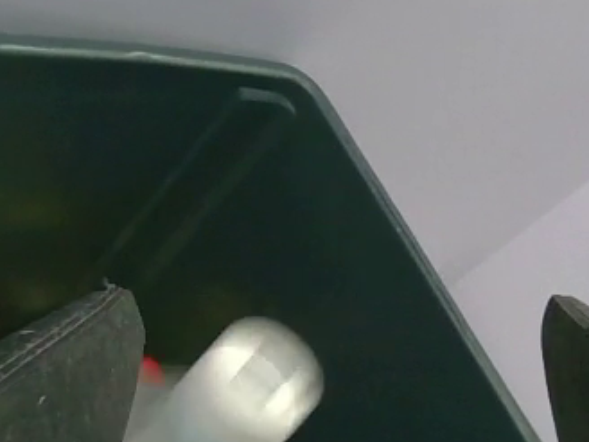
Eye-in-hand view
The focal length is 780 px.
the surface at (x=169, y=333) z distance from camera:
52.8 centimetres
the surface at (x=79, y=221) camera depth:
45.0 centimetres
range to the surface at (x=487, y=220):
83.2 centimetres
